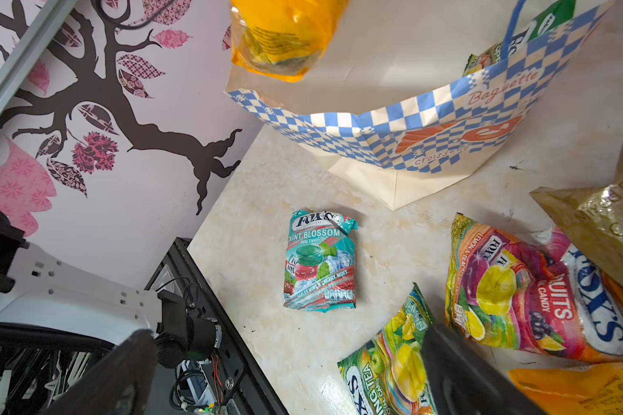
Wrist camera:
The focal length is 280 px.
How much higher or lower than the tool line is the paper bag at (417, 127), as seen by the wrist camera?
Answer:
Up by 0.033 m
How much higher or lower than the tool line is the orange packet at (598, 397), as seen by the wrist camera?
Answer:
Down by 0.125 m
Quick sanity check: is the teal Mint Blossom packet at (321, 261) closer than 0.5 m to the end effector tips? True or false?
Answer:
True
Which direction, left or right, aligns the end effector with the paper bag at (417, 127)?
Answer:
Right
how much left or right till im lined up with the orange packet at (598, 397)
Answer:
Right by 0.217 m
Along the approach axis only, how far from the fingertips to the orange packet at (598, 397)?
Answer:
Roughly 0.046 m
